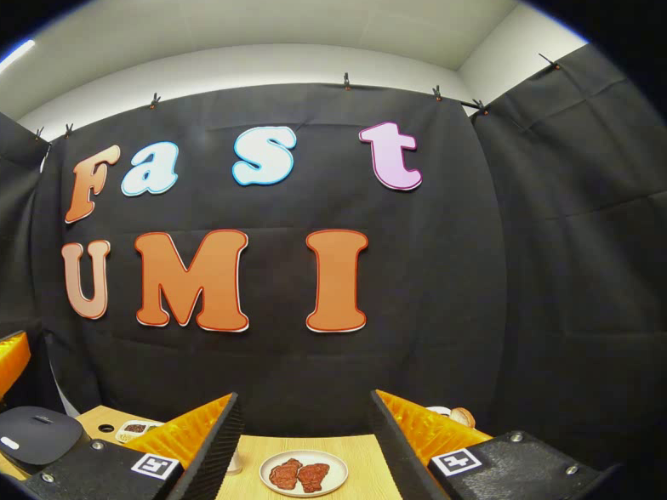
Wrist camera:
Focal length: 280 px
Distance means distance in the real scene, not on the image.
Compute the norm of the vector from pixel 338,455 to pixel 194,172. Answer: 39.9 inches
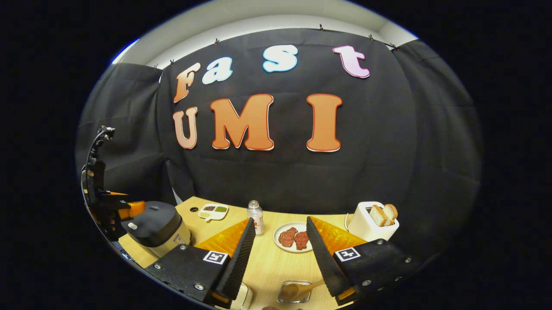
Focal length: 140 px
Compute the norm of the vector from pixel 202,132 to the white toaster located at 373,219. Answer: 38.3 inches
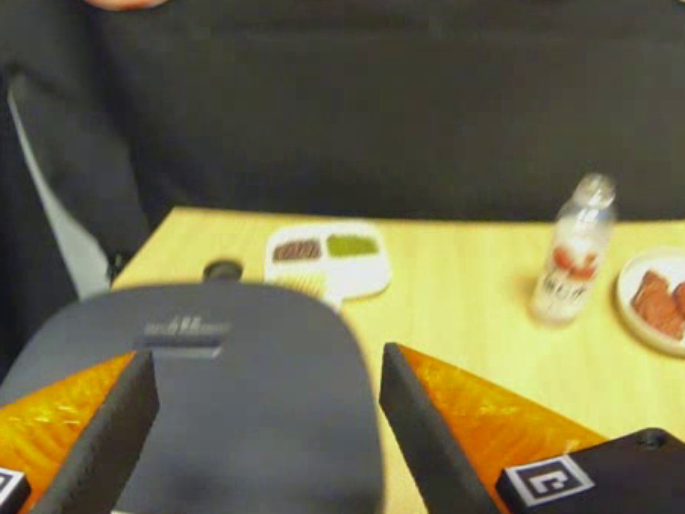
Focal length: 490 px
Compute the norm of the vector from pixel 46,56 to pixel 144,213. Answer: 17.5 inches
